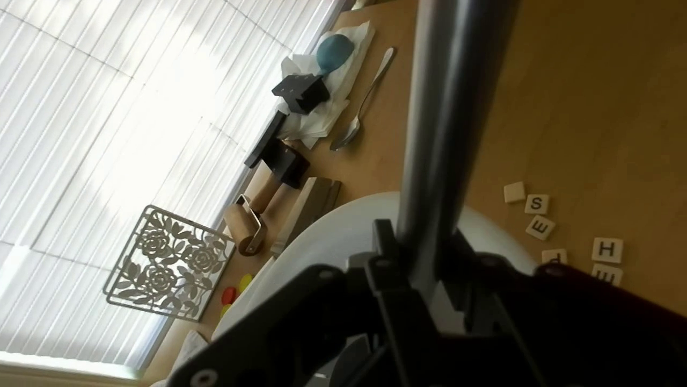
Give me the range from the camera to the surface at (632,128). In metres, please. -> 0.329 metres
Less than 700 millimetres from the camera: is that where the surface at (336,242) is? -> Yes
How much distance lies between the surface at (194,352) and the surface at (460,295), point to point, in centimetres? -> 64.0 centimetres
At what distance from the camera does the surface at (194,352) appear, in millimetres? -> 660 millimetres
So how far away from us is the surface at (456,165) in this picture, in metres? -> 0.109 metres
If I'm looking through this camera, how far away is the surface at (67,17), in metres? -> 0.603 metres
